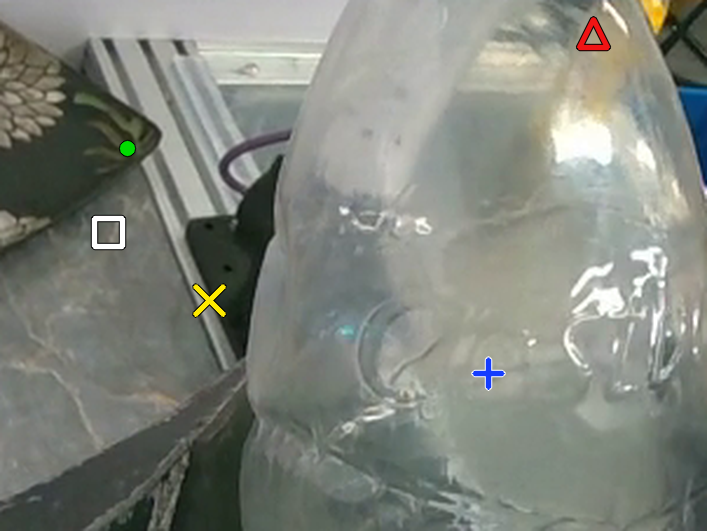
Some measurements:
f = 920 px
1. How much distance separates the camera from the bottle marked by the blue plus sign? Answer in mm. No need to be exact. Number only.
85
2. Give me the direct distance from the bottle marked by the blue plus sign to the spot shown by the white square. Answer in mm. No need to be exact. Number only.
599
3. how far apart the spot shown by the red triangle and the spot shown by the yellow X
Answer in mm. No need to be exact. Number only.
570
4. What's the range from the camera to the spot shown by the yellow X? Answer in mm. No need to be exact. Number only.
643
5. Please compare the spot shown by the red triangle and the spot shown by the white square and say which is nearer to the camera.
spot shown by the red triangle
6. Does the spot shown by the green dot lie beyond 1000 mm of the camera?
Nope
